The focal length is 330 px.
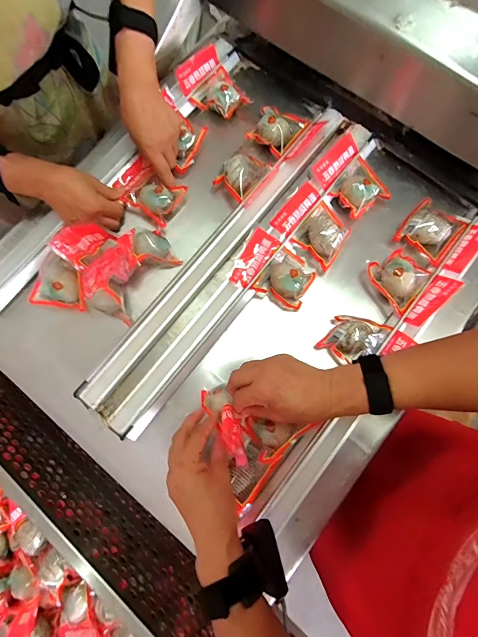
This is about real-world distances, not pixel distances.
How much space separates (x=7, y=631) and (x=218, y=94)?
0.92m

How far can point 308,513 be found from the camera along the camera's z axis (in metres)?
0.46

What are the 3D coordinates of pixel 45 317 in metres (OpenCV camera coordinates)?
(-0.333, -0.001, 0.567)

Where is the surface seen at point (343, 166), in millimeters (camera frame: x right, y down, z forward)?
(165, -240, 522)

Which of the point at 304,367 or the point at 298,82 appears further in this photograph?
the point at 298,82

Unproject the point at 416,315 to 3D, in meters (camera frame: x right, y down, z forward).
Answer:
(0.252, -0.004, 0.466)

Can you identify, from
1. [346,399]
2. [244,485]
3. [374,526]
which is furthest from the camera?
[374,526]

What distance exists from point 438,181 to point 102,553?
2.550 feet

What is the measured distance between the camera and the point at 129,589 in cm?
47.5

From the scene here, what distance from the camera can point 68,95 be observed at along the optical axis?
1.691 ft

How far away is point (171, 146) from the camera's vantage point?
493 millimetres

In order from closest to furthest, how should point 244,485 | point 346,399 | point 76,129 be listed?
point 346,399 < point 244,485 < point 76,129

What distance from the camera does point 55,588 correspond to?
48.9 cm

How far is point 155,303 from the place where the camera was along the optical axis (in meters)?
0.51

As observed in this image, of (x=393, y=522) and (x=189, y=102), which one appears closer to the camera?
(x=393, y=522)

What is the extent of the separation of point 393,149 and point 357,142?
0.07 metres

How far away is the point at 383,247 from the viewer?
0.52 metres

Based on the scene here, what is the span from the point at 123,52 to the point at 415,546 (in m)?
0.71

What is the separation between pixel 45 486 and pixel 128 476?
154 millimetres

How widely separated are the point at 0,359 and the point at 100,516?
307 millimetres

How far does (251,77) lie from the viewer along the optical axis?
599 mm

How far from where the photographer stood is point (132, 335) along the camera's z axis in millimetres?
496

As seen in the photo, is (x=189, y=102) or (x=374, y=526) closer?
(x=374, y=526)
